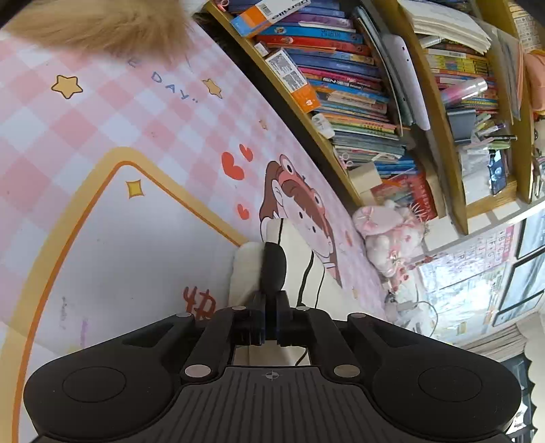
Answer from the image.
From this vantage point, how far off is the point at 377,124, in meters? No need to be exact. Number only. 0.54
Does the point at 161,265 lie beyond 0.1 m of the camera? Yes
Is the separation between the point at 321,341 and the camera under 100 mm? Yes
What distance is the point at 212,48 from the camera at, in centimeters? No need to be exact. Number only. 32
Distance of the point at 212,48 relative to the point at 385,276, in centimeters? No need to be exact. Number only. 70
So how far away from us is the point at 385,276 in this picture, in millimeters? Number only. 680
